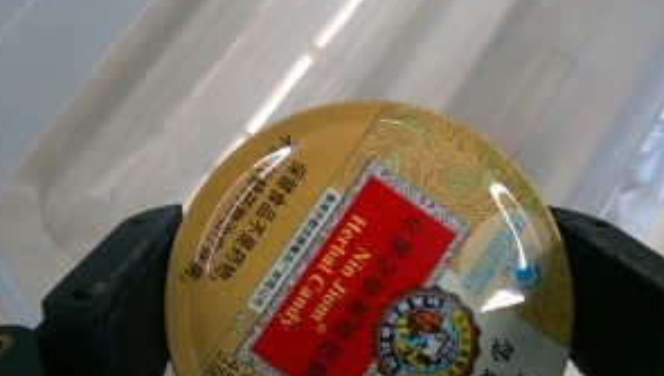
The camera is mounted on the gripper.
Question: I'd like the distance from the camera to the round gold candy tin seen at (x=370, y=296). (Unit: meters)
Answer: Roughly 0.078 meters from the viewpoint.

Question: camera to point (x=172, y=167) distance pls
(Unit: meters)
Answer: 0.227 meters.

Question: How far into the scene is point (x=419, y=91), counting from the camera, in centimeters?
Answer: Roughly 23.9 centimeters.

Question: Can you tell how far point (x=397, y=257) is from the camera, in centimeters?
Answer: Looks like 7.9 centimeters.

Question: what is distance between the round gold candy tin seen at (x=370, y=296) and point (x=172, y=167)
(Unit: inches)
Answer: It comes to 6.7 inches.

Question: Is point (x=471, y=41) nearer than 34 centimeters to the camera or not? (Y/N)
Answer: Y

